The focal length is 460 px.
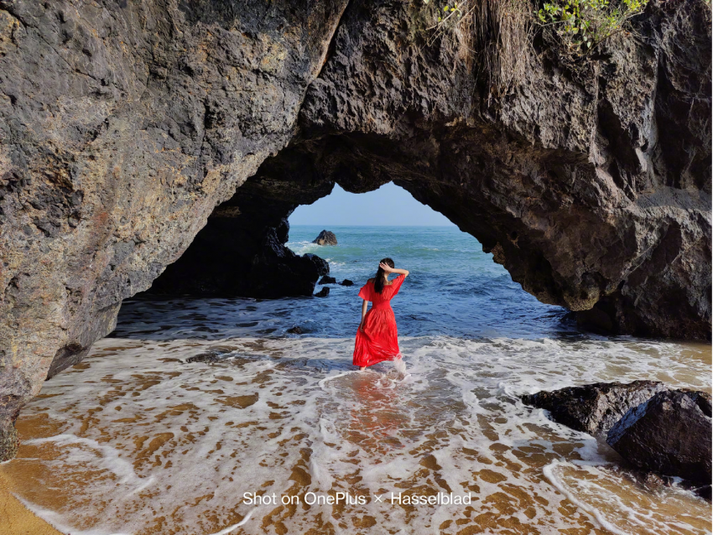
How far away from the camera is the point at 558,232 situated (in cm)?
709

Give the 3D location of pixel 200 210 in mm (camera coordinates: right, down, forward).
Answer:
(-1576, -582, 4641)

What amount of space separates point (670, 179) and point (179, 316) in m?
9.11

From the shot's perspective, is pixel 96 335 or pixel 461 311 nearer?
pixel 96 335

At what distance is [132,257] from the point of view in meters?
4.15

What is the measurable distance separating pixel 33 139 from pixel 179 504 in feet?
8.41

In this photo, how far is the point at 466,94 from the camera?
5312 mm

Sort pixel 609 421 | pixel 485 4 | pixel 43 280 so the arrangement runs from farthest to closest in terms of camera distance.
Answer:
pixel 485 4 > pixel 609 421 > pixel 43 280

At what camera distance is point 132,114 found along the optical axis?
3.62 meters

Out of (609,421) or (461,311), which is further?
(461,311)

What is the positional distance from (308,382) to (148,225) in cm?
257

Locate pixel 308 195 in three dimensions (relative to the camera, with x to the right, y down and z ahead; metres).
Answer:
(-1.04, -1.55, 9.88)

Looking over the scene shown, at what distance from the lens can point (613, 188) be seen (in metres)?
6.64

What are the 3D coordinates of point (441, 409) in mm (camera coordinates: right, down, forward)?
(873, 1459, 4699)

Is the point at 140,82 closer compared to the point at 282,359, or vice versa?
the point at 140,82

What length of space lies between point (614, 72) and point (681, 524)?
5362 millimetres

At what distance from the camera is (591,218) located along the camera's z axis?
22.4ft

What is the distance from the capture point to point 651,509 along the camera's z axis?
3117 mm

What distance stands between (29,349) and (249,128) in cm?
263

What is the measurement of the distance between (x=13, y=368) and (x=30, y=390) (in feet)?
0.79

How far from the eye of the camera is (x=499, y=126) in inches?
218

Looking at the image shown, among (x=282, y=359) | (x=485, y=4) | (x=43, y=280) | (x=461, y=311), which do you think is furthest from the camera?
(x=461, y=311)

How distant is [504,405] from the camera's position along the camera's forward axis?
4.86 metres
